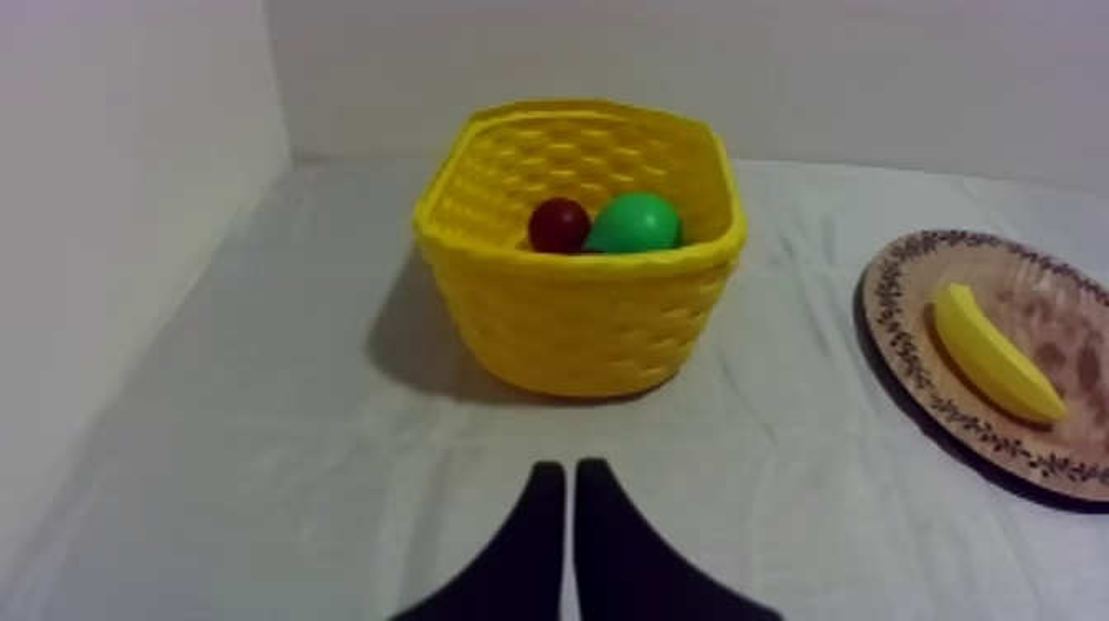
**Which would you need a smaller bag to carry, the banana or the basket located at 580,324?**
The banana.

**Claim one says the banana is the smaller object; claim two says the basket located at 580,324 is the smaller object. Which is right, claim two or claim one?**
Claim one.

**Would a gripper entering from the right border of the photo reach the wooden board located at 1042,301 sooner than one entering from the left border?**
Yes.

